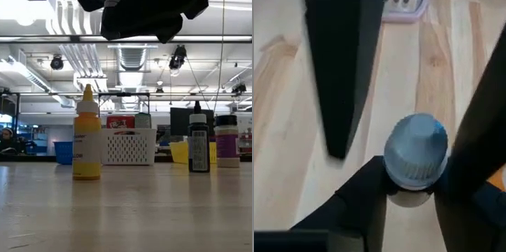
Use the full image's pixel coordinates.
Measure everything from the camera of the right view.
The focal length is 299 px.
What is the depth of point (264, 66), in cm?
30.6
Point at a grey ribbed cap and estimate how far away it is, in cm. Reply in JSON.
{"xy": [416, 148], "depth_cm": 7.6}
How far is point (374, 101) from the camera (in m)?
0.303
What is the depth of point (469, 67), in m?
0.353
